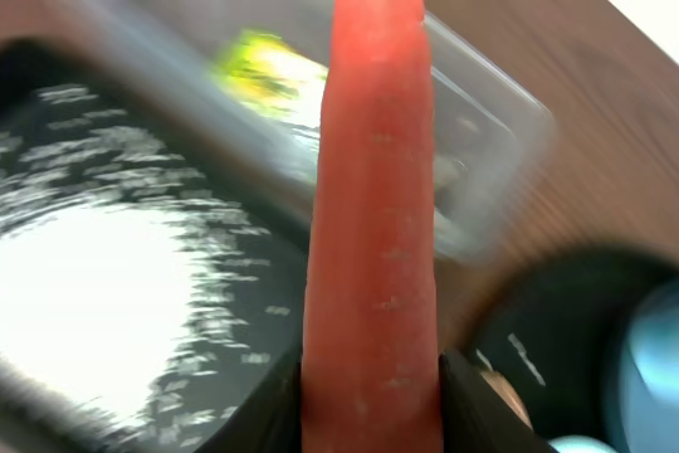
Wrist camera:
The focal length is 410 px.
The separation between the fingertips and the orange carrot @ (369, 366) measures 20 millimetres.
